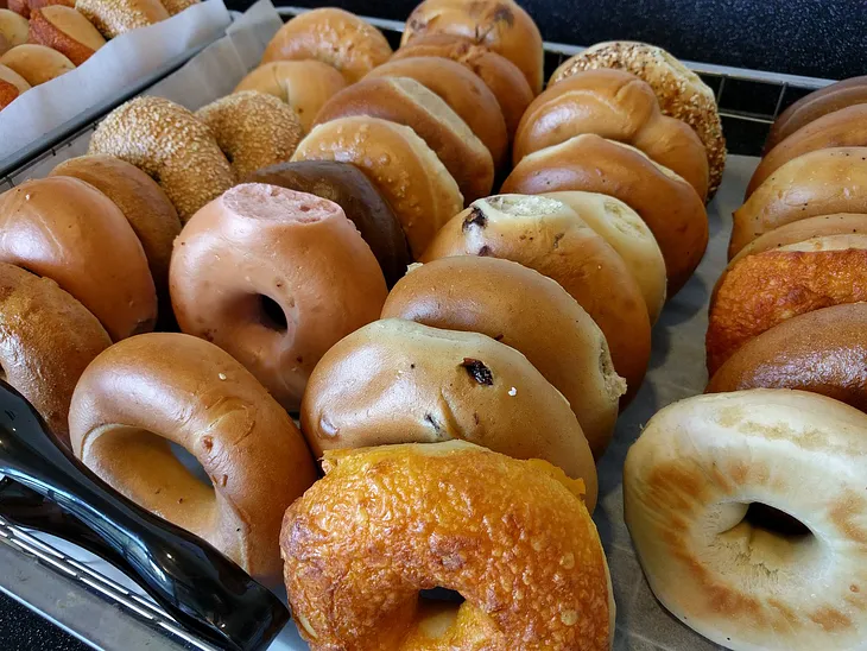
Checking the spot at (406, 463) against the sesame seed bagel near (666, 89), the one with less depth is the spot at (406, 463).
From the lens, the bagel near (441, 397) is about 36.3 centimetres away.
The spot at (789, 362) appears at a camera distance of 39.8 centimetres.
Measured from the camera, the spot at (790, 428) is 36.1 centimetres away.
